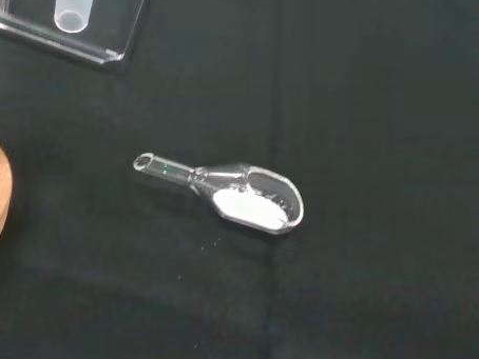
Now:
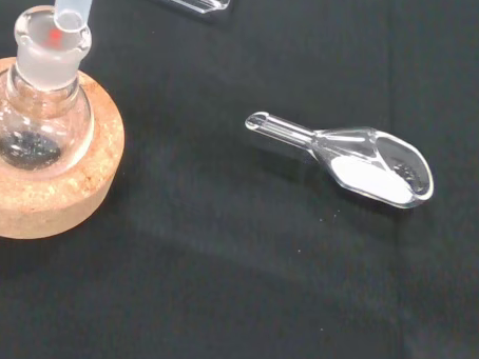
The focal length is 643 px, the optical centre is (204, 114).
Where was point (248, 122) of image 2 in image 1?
[136, 163]
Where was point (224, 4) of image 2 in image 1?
[120, 54]
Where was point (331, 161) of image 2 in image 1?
[213, 195]
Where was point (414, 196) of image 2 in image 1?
[285, 223]
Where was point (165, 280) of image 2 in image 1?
[51, 310]
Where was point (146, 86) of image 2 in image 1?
[42, 134]
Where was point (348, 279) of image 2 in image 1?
[223, 299]
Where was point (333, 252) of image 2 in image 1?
[211, 276]
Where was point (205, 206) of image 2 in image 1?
[93, 241]
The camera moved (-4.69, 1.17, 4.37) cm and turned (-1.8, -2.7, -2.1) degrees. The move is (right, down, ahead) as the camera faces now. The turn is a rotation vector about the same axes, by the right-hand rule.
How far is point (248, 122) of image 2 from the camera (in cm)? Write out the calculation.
Match in image 1: (136, 163)
Lens distortion: small
Without the rotation = (136, 163) rotated by (1.8, 2.7, 2.1) degrees = (165, 141)
Disparity in x = 165 - 248 = -83 px
Pixels from centre = 165 - 204 = -39 px
Depth = (focal length * move right - pixels from centre * move ahead) / disparity = (643 * (-4.69) - (-39) * 4.37) / (-83) = (-3015.67 - (-170.43)) / (-83) = -2845.24 / (-83) = 34.3 cm
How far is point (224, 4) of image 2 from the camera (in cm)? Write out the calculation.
Match in image 1: (120, 54)
Lens distortion: small
Without the rotation = (120, 54) rotated by (1.8, 2.7, 2.1) degrees = (153, 31)
Disparity in x = 153 - 224 = -71 px
Pixels from centre = 153 - 204 = -51 px
Depth = (focal length * move right - pixels from centre * move ahead) / disparity = (643 * (-4.69) - (-51) * 4.37) / (-71) = (-3015.67 - (-222.87)) / (-71) = -2792.8 / (-71) = 39.3 cm
